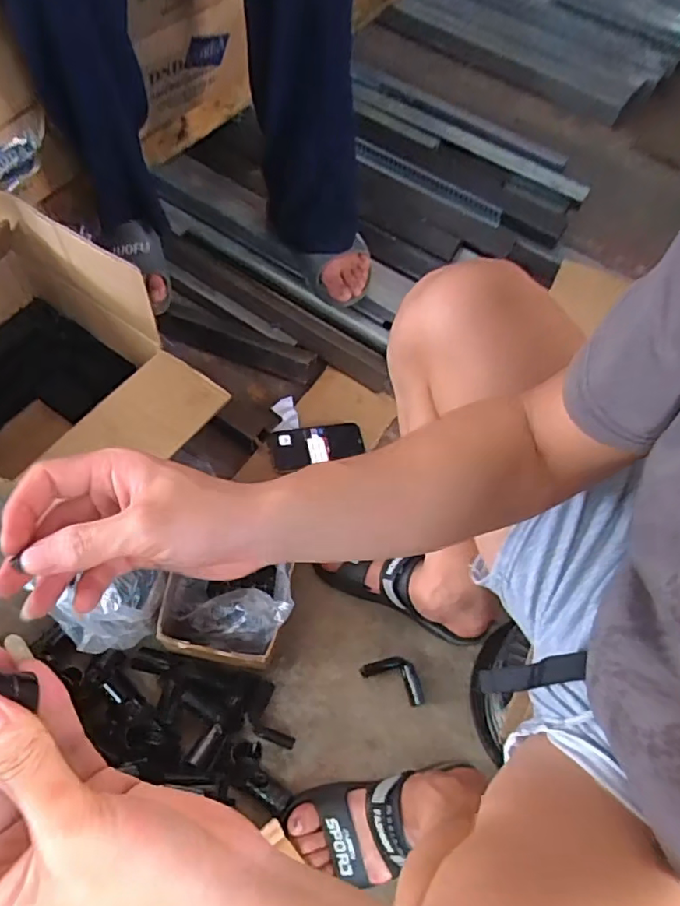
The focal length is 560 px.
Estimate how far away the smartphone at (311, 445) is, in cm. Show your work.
Edge pixels: (270, 455), (361, 432)
Physical size parallel to the image plane ≈ 14.5 cm
Apparent size = √((361 − 270)² + (455 − 432)²) = 94 px
Depth = focal length × physical size ÷ apparent size = 560 × 14.5 ÷ 94 = 86.4 cm
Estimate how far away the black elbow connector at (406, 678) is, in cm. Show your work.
Edge pixels: (361, 666), (424, 702)
Physical size parallel to the image plane ≈ 9.4 cm
Apparent size = √((424 − 361)² + (702 − 666)²) = 73 px
Depth = focal length × physical size ÷ apparent size = 560 × 9.4 ÷ 73 = 72.1 cm
